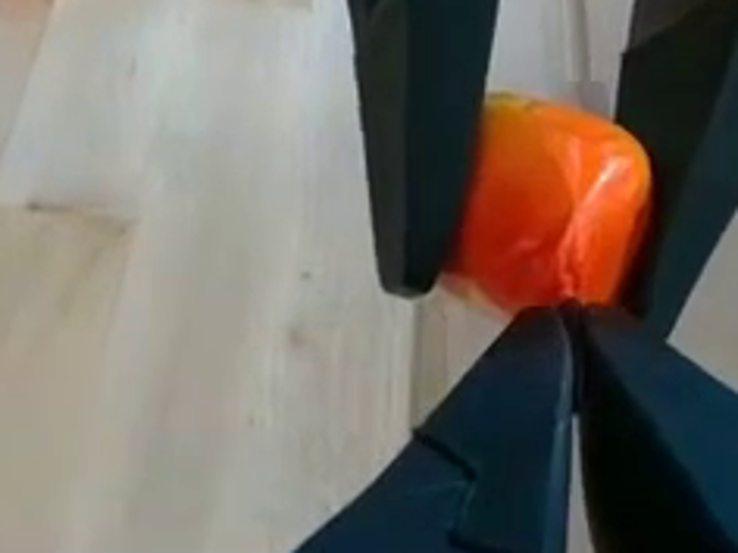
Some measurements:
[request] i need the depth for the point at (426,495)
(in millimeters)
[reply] 68 millimeters.
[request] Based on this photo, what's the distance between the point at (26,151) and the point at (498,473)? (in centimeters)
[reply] I get 29.1 centimeters.
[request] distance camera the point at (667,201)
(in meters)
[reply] 0.127 meters or so.
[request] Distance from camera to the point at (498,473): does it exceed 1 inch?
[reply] yes
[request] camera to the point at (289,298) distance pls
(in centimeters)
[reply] Depth: 31.7 centimeters.
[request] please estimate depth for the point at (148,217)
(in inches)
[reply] The point at (148,217) sits about 12.8 inches away.
